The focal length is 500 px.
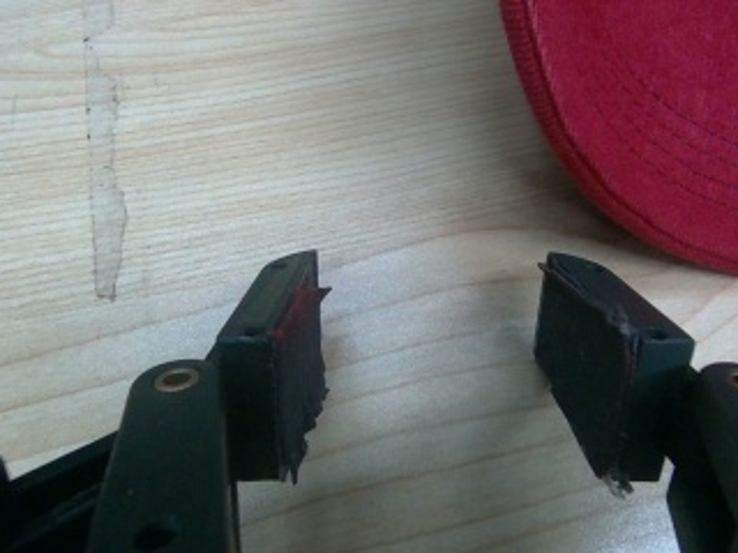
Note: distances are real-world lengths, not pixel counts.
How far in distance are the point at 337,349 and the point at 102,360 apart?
0.053 meters

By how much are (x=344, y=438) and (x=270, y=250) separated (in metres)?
0.048

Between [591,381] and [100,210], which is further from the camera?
[100,210]

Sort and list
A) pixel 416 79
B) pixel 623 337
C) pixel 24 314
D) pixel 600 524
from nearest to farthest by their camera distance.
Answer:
pixel 623 337
pixel 600 524
pixel 24 314
pixel 416 79

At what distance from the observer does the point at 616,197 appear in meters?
0.098

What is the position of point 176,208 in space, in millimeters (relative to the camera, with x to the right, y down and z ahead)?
(-49, -17, 129)

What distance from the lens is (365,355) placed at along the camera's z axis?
11.1cm

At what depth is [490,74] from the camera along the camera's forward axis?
144 mm

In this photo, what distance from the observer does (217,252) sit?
4.86 inches

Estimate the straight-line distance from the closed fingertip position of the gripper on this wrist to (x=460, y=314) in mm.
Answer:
8

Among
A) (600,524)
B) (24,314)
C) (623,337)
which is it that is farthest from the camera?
(24,314)

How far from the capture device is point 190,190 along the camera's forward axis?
5.16 inches

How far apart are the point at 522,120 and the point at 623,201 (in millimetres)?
48

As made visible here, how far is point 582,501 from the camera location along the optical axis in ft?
0.322

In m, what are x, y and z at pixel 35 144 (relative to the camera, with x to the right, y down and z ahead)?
(-0.092, -0.037, 0.140)

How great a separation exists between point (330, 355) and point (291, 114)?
0.232ft

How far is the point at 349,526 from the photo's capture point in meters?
0.098

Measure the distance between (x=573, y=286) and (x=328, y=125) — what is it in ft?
0.276

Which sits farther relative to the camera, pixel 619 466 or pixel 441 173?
pixel 441 173

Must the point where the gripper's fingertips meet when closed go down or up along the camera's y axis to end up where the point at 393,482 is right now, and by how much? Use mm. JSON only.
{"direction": "down", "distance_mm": 34}

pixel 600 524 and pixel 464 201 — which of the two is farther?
pixel 464 201

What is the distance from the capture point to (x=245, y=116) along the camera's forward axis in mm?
141

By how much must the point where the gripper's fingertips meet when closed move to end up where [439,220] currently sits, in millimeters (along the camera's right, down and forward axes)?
(4, -22, 11)

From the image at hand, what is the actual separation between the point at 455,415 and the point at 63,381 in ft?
0.282

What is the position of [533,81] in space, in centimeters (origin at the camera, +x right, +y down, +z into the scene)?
(2.7, -3.2, 8.2)

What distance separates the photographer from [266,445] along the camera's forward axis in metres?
0.073

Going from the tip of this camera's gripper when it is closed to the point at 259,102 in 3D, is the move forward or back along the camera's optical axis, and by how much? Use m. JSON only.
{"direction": "forward", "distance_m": 0.030}
